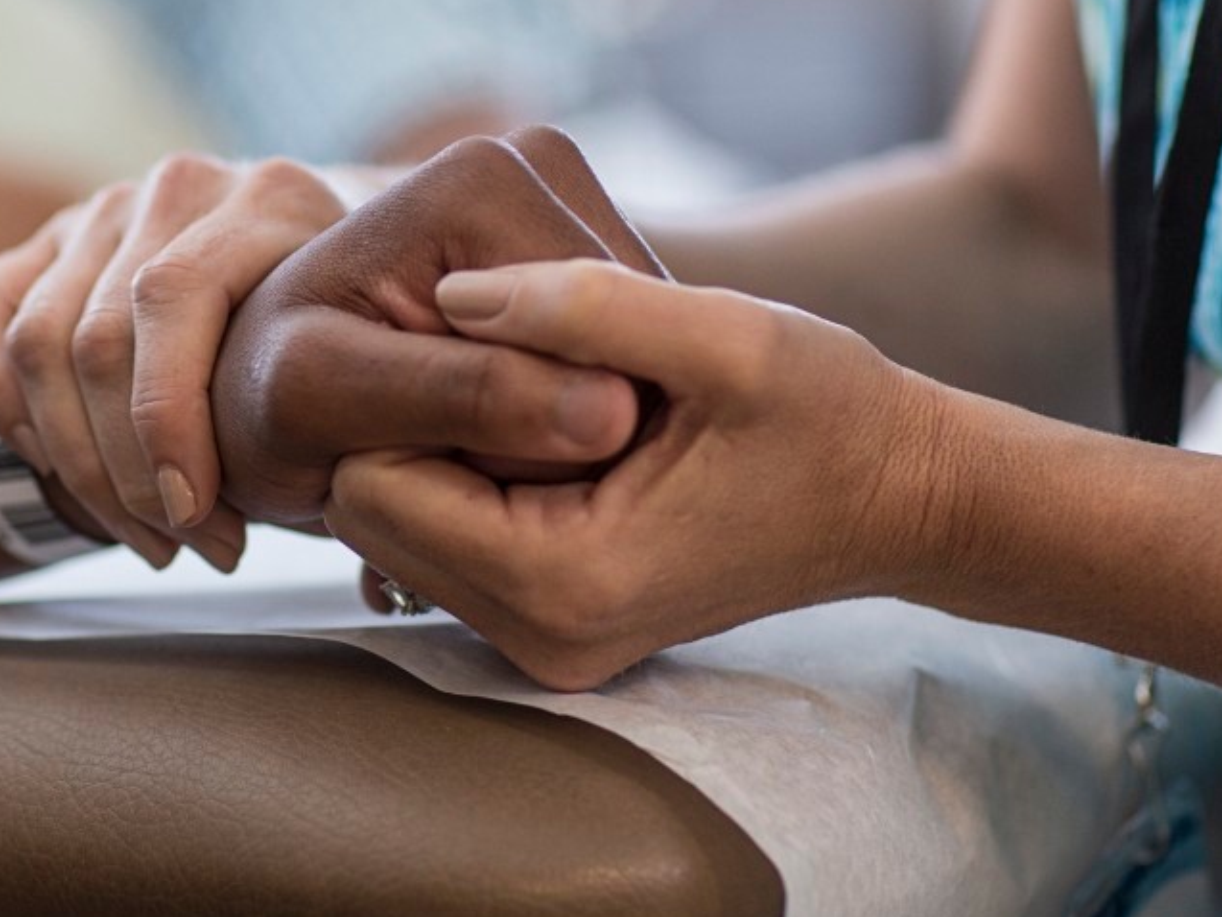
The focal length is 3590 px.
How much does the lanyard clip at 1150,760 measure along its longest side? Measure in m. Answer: 0.041 meters
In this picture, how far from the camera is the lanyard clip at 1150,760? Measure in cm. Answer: 76.0 centimeters
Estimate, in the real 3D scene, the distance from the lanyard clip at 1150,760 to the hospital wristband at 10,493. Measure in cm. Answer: 24.8 centimeters
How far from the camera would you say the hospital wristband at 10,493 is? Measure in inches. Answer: 29.7 inches
